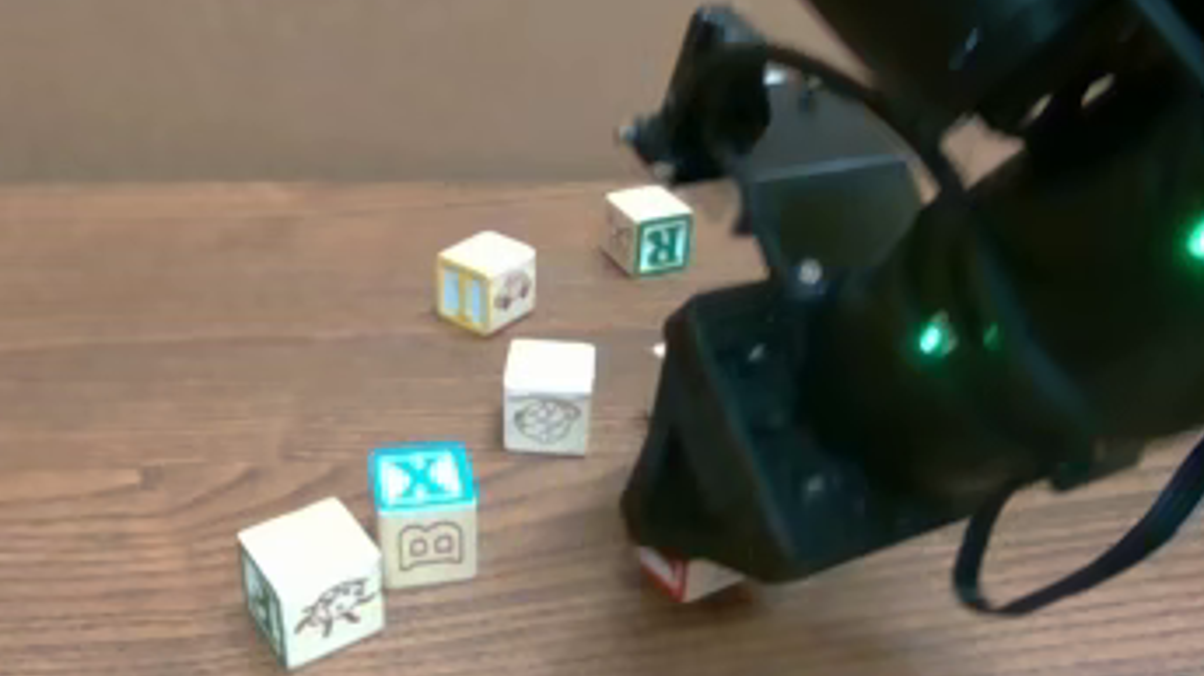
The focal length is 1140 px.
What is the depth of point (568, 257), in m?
0.539
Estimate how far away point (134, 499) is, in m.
0.376
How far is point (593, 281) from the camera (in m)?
0.519
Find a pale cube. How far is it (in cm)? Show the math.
Location: (547, 366)
Opposite edges: (544, 454), (551, 342)
Size in the image = √((551 - 544)² + (454 - 342)²) = 112 px
Real size ≈ 3.9 cm
Depth = focal length × real size / size in the image = 1140 × 3.9 / 112 = 39.7 cm
